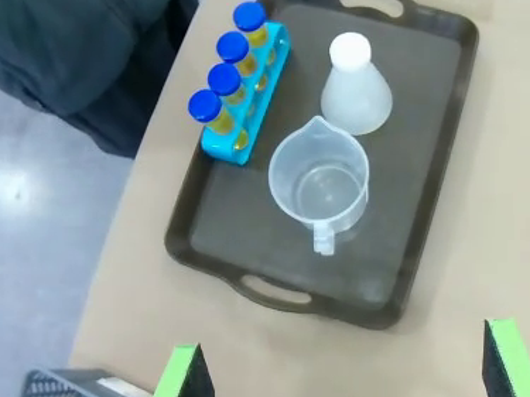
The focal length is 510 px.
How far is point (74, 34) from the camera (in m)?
0.57
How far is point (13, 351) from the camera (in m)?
1.59
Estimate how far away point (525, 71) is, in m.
0.59
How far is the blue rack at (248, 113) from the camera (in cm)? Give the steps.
True size ≈ 17.7 cm
Opposite edges: (220, 158), (275, 21)
Size in pixels = √((275 - 220)² + (158 - 21)²) = 148 px
Depth = focal length · true size / size in pixels = 510 · 17.7 / 148 = 61.0 cm
